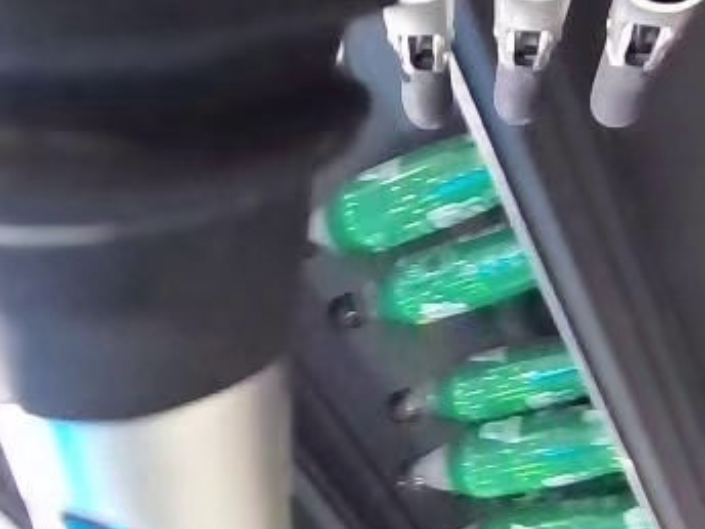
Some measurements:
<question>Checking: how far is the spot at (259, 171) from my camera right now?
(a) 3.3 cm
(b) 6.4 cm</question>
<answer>(b)</answer>
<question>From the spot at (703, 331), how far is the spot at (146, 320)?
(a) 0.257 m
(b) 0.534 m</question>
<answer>(b)</answer>
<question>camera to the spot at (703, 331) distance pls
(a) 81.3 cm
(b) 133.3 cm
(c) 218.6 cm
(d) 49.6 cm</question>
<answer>(d)</answer>
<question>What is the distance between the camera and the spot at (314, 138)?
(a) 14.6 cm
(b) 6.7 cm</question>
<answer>(b)</answer>
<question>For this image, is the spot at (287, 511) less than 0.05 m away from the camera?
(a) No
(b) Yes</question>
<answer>(a)</answer>
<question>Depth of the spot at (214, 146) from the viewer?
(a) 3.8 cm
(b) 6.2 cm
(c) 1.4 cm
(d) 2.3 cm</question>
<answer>(b)</answer>
